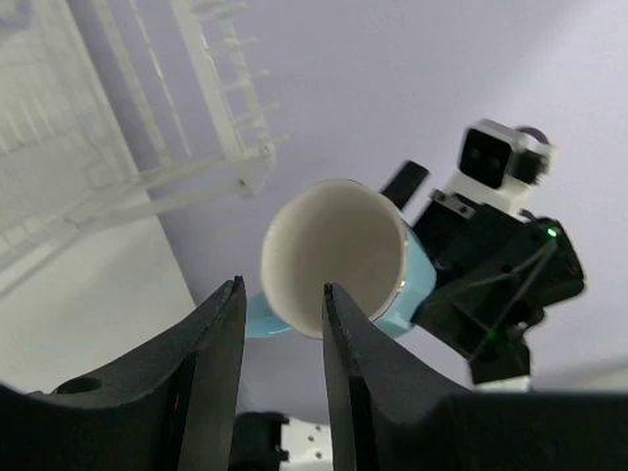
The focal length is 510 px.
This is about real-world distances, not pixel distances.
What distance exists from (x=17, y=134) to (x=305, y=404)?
689mm

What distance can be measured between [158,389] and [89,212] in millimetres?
620

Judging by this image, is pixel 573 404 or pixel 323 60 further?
pixel 323 60

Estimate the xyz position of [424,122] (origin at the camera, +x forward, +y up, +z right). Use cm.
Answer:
(77.3, 17.1, 16.6)

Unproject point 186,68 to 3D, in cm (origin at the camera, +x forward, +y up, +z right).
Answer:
(76.5, 25.2, -19.3)

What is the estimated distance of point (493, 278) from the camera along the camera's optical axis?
0.324 m

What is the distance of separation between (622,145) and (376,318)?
2.333 feet

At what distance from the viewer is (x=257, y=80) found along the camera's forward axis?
2.505 feet

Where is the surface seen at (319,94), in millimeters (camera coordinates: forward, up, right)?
(766, 211, 8)

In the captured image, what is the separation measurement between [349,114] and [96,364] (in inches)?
19.26

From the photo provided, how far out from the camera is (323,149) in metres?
0.796

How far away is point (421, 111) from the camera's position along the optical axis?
2.519 ft

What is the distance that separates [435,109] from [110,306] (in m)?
0.531

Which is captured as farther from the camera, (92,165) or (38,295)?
(92,165)

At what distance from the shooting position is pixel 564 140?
775mm

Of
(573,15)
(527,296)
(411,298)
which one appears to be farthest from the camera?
(573,15)

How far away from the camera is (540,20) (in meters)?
0.712

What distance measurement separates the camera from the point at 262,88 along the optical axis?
0.767 meters

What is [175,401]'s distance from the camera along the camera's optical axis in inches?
2.84

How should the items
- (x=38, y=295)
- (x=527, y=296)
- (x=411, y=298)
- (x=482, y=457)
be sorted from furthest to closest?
(x=38, y=295), (x=527, y=296), (x=411, y=298), (x=482, y=457)

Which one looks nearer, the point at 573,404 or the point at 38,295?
the point at 573,404

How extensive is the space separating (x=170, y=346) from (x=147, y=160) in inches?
30.76

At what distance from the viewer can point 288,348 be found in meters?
0.940
